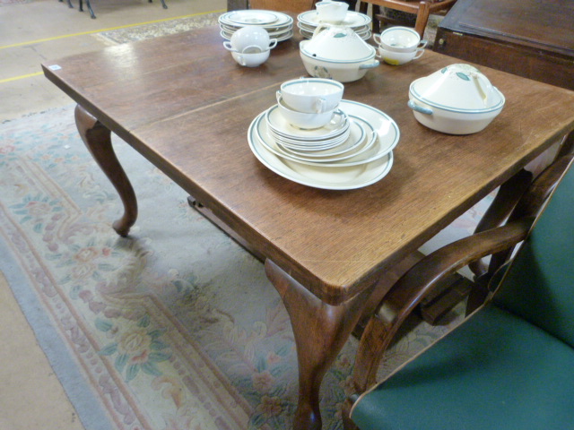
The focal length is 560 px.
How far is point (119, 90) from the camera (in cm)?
151.9
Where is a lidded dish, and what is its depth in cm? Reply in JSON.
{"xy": [456, 99], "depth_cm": 131.3}
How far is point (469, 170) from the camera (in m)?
1.24
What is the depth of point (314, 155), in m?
1.18
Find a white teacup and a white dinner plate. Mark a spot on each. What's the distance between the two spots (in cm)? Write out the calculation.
White teacup: pixel (308, 117), depth: about 119.3 cm
White dinner plate: pixel (319, 172), depth: about 118.0 cm
Offset in the image plane: about 11.9 cm
Depth offset = 119.3 - 118.0 = 1.3 cm
Total distance = sqrt(offset in the image plane^2 + depth offset^2) = sqrt(11.9^2 + 1.3^2) = 12.0 cm
